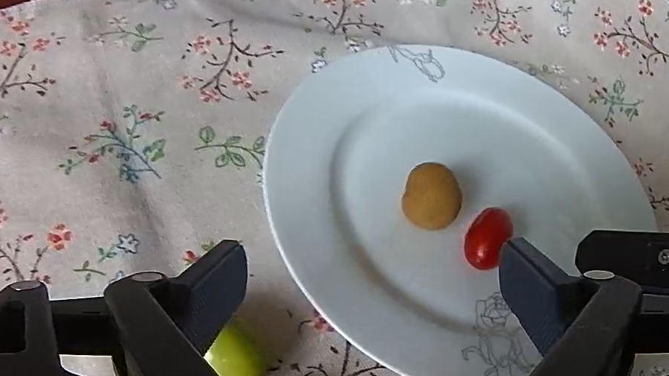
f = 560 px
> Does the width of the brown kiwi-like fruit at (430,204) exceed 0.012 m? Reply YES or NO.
YES.
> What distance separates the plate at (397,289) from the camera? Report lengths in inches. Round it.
Estimated at 9 in.
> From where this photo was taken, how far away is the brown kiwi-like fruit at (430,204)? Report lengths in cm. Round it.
Maybe 24 cm.
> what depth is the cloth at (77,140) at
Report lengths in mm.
It's roughly 234 mm from the lens.
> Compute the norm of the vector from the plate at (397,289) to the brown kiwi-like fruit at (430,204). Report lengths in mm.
It comes to 40 mm.
